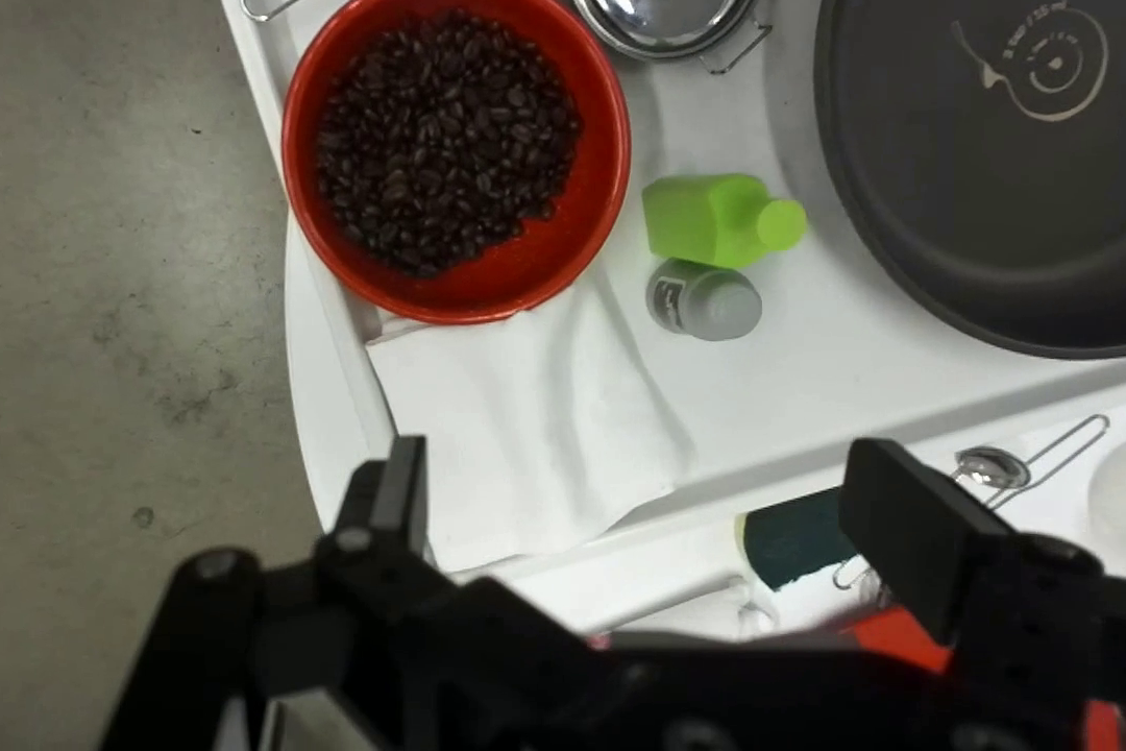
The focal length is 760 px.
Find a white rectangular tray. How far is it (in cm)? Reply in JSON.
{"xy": [789, 374], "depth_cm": 44.9}
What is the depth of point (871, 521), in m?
0.150
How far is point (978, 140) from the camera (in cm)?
42.0
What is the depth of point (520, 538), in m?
0.435
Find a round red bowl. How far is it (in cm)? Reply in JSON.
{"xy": [561, 249], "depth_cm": 39.1}
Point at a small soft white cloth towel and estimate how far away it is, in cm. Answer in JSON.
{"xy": [539, 439], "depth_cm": 41.4}
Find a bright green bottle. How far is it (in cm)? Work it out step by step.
Position in the image: (723, 219)
Edge pixels: (722, 175), (727, 269)
Size in the image = √((727 − 722)² + (269 − 175)²) = 94 px
Actual size ≈ 4.2 cm
Depth = focal length × actual size / size in the image = 760 × 4.2 / 94 = 34.0 cm
